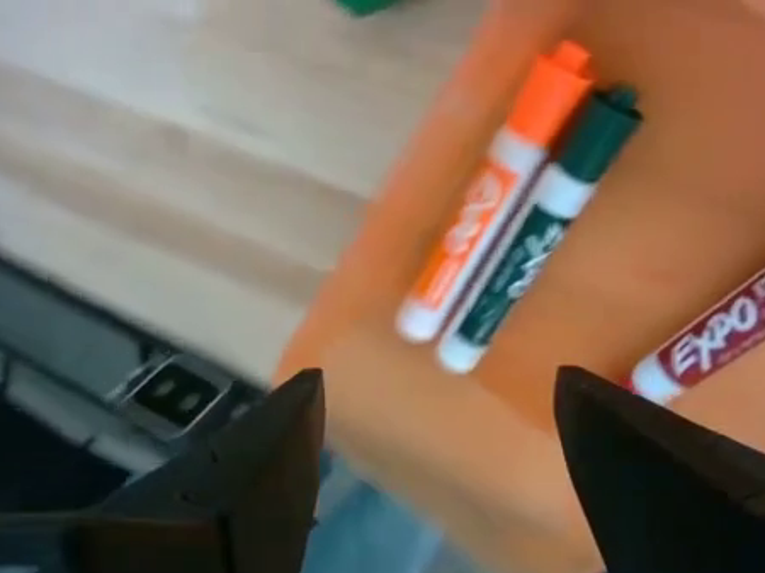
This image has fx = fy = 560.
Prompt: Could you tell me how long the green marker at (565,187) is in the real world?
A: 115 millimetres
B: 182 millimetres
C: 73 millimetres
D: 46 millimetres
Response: A: 115 millimetres

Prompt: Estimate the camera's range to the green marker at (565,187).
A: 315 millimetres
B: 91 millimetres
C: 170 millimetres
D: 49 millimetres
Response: C: 170 millimetres

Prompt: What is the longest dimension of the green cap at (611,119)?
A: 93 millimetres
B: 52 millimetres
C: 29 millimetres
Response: C: 29 millimetres

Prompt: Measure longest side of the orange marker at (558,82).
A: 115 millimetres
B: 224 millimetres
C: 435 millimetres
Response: A: 115 millimetres

